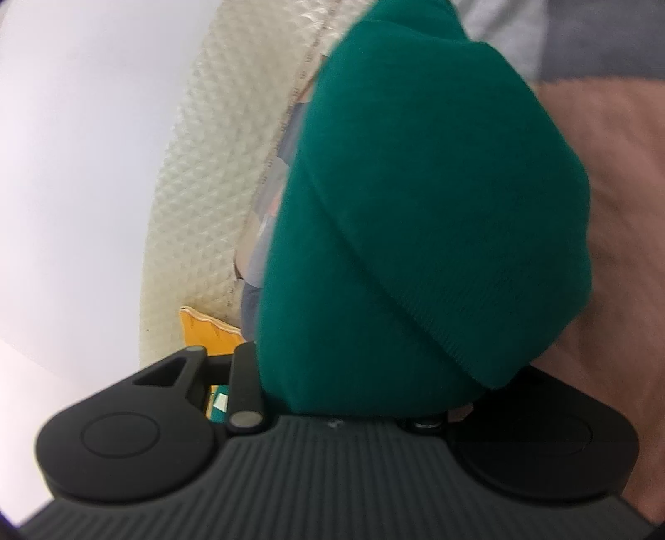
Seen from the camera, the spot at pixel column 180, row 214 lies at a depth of 93.3 cm.
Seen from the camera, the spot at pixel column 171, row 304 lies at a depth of 104.6 cm.
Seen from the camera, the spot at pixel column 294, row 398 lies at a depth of 6.2 cm.
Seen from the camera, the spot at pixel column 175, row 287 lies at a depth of 102.2 cm.
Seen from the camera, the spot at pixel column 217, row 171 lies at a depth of 88.8 cm.
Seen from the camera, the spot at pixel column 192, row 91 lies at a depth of 79.0 cm.
